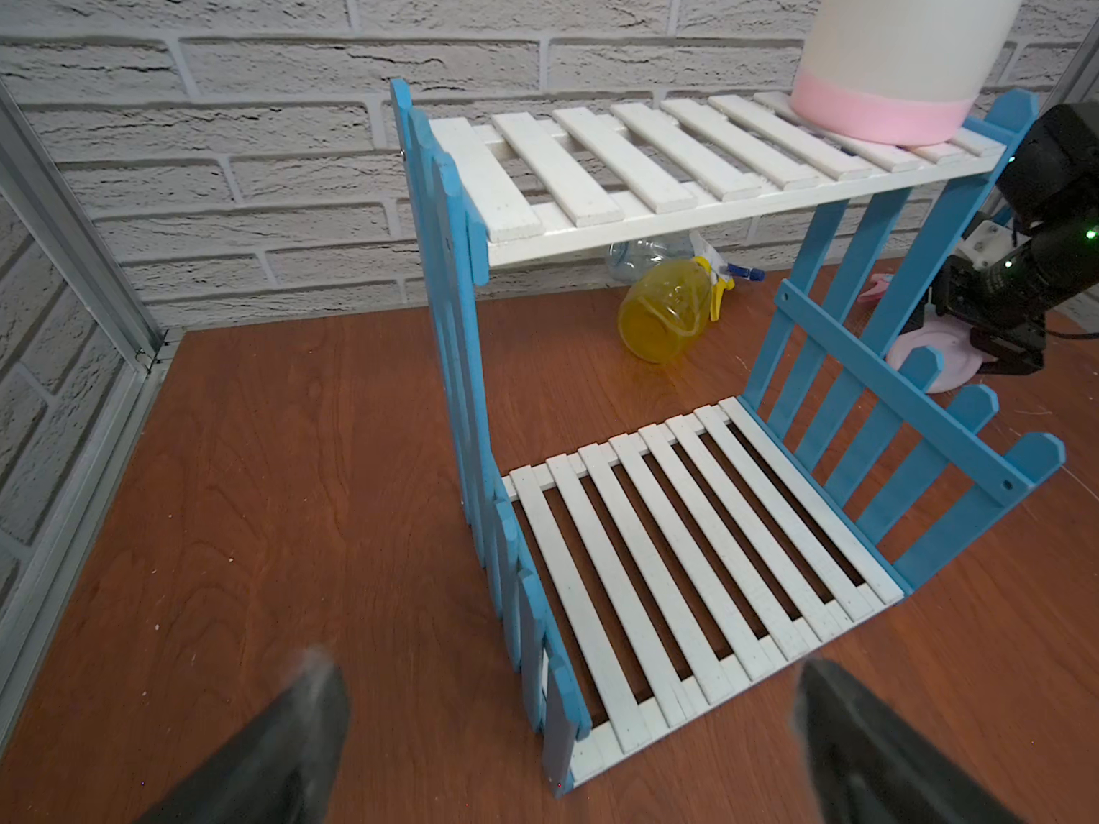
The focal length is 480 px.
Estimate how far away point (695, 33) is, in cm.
50.8
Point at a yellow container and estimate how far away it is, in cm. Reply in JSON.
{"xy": [666, 310], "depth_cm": 52.0}
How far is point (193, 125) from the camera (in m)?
0.45
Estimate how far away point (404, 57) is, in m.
0.46
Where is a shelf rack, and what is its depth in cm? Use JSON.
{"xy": [718, 160], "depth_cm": 20.7}
